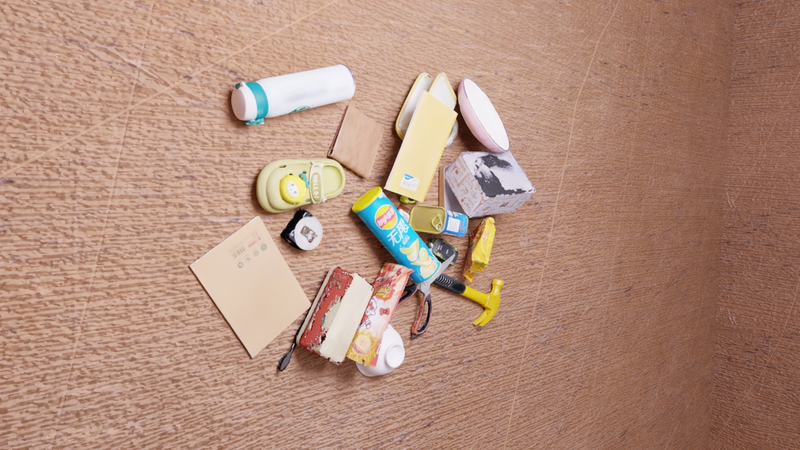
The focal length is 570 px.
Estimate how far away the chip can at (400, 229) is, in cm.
115.5
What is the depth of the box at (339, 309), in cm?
108.5
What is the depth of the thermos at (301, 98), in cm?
99.8
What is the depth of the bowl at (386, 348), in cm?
119.3
